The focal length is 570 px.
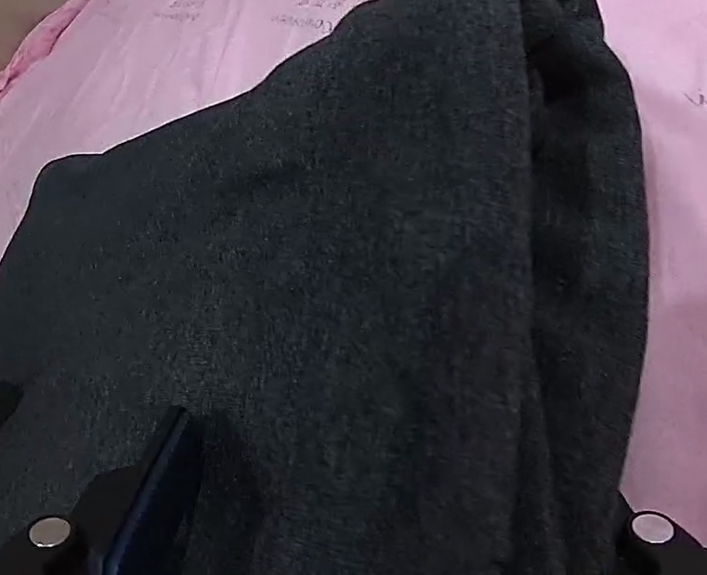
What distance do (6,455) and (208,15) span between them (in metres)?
0.301

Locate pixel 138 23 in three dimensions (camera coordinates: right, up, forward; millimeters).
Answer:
(-191, 234, 447)

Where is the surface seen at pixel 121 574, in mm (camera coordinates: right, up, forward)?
(-34, -42, 71)

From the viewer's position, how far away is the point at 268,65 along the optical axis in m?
0.261

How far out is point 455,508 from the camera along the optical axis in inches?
3.23

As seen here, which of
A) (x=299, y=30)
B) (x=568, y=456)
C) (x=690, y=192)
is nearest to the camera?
(x=568, y=456)

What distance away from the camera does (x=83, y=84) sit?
1.515 feet

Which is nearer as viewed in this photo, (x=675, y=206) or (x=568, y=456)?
(x=568, y=456)

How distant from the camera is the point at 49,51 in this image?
701 millimetres

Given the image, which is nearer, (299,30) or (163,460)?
(163,460)

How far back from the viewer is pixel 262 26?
0.288m

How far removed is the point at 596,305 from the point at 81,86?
501 millimetres

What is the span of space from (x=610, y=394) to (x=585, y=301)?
0.065 ft

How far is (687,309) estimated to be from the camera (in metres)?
0.107

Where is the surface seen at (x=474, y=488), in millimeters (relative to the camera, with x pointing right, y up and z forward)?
(19, -31, 83)

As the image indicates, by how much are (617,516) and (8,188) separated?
545 millimetres

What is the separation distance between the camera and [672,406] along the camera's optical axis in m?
0.101

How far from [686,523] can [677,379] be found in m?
0.030

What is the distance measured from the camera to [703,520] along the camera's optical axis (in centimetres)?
8.7

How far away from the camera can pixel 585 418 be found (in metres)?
0.096

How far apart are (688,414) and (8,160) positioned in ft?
2.059

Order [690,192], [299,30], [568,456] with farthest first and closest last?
1. [299,30]
2. [690,192]
3. [568,456]
